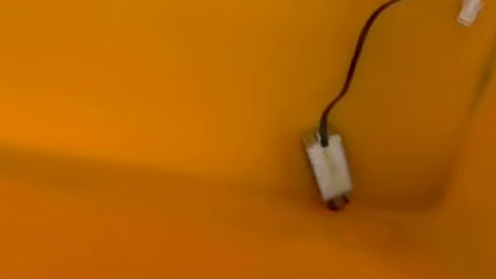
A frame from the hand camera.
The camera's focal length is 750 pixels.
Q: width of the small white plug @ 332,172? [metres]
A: 0.011 m
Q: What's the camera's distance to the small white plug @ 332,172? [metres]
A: 0.233 m
